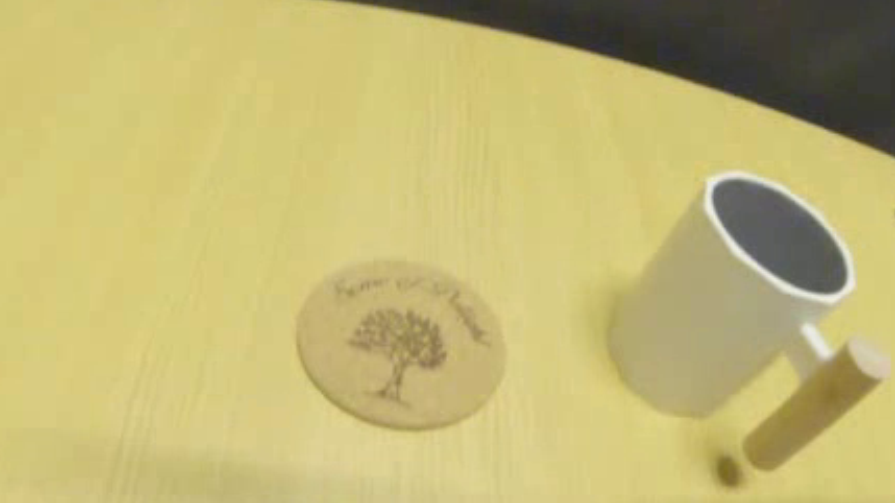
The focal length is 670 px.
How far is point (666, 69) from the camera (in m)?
0.691
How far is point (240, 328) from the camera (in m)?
0.298
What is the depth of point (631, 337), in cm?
32.5
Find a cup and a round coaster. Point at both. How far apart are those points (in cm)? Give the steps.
Cup: at (743, 282), depth ≈ 26.3 cm
Round coaster: at (399, 339), depth ≈ 31.2 cm
Offset in the image plane ≈ 15.1 cm
Depth offset = 31.2 - 26.3 = 4.9 cm
Straight-line distance = √(offset in the image plane² + depth offset²) = √(15.1² + 4.9²) = 15.9 cm
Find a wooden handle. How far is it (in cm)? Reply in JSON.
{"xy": [835, 387], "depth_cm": 24.8}
